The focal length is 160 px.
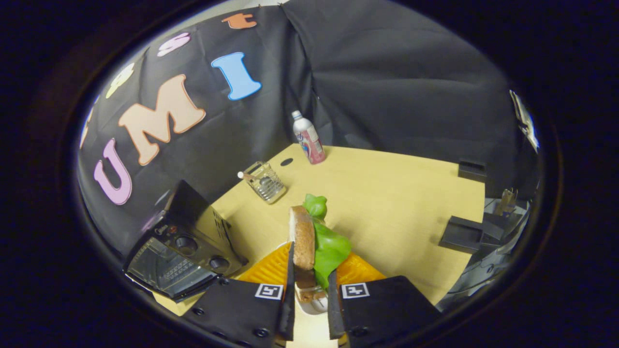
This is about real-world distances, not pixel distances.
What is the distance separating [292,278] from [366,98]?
906mm

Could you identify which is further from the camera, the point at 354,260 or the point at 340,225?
the point at 340,225

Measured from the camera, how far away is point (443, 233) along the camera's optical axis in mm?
174

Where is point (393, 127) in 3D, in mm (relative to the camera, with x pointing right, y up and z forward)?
(432, 325, 735)

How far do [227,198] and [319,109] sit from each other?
803 mm

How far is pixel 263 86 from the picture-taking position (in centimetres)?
63.6

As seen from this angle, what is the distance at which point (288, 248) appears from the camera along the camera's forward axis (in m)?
0.120

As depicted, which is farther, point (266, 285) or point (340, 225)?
point (340, 225)

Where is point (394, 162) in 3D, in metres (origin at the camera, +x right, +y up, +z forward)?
(0.213, 0.054, 0.374)

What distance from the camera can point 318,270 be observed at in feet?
0.314

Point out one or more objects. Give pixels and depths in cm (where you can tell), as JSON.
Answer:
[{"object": "sandwich", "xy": [312, 241], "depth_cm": 11.0}, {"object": "black toaster oven", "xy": [186, 248]}, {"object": "orange ridged plate", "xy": [271, 268], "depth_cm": 8.9}, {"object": "wooden table", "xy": [396, 203], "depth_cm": 26.9}, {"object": "ribbed glass", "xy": [265, 181]}, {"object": "pink-labelled bottle", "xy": [308, 137], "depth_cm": 44.9}]

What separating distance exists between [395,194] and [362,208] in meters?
0.077

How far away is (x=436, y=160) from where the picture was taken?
31.9 centimetres

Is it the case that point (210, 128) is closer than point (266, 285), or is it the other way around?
point (266, 285)

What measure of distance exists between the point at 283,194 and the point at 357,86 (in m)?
0.748

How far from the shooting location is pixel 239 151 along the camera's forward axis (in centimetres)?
66.6

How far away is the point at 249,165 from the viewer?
0.716 m

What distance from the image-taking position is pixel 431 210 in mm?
225
